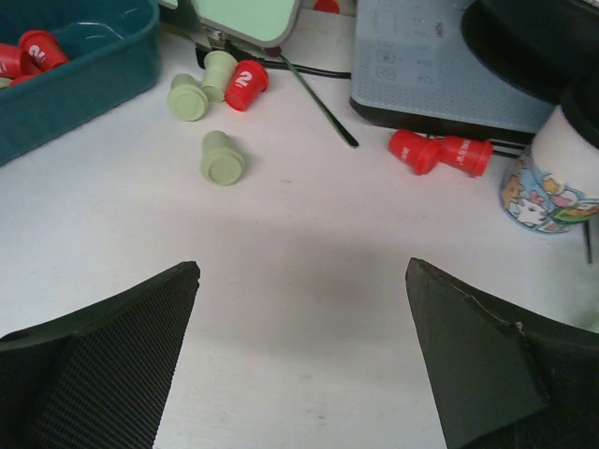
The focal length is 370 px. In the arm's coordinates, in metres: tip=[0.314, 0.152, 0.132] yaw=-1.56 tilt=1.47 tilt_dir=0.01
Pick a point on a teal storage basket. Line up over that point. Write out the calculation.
Teal storage basket: at (107, 36)
Spot straight below the gripper: (283, 352)
Offset right in the picture ~ -0.207 m
Offset up in the picture ~ 0.330 m
Picture right, in the arm's axes = (cos(yaw), sin(yaw)) = (cos(-1.56), sin(-1.56)) = (0.011, -1.000)
Picture up, in the arm's axes = (-sin(yaw), cos(yaw)) = (1.000, 0.011)
Move = offset right * picture right + offset up * picture up = -0.207 * (0.011, -1.000) + 0.330 * (1.000, 0.011) = (0.328, 0.211) m
Target = tip + move = (0.314, 0.152) + (0.328, 0.211) = (0.642, 0.363) m
Distance to move = sqrt(0.328**2 + 0.211**2) = 0.390 m
Lined up before moving (within 0.02 m)? 0.390 >= 0.02, so no
